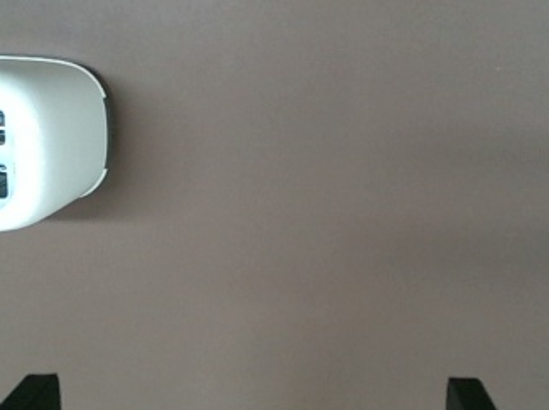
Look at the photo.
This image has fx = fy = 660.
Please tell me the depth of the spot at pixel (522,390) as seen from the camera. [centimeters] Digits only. 69.0
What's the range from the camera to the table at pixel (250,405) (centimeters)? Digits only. 71.0
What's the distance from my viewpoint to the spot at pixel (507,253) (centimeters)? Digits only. 65.6
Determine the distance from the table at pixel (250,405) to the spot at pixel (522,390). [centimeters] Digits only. 28.7
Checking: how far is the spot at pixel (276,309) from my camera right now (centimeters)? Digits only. 68.4
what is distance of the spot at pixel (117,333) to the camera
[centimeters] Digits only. 70.0
